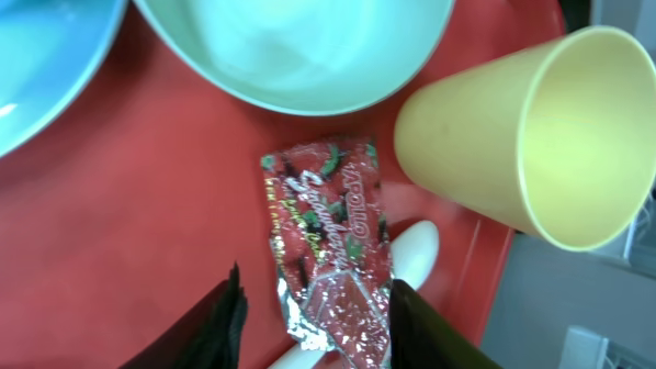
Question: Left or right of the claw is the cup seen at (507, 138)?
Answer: right

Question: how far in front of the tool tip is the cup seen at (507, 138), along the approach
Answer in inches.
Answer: 1.3

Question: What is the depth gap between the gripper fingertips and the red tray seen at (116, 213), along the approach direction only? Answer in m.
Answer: 0.053

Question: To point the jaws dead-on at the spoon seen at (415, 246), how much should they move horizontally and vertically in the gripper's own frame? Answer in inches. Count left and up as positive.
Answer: [-2.1, -1.9]

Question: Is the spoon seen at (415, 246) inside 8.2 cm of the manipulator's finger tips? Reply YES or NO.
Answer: NO.

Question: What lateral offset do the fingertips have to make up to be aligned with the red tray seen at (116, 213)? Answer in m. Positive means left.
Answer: +0.082

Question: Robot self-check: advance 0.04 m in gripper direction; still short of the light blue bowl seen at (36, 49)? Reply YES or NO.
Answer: YES.

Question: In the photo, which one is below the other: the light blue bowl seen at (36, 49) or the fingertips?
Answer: The fingertips.

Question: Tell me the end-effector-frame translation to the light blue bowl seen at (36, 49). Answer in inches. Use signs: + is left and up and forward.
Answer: [+3.9, +2.2, +2.4]

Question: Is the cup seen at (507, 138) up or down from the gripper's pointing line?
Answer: up

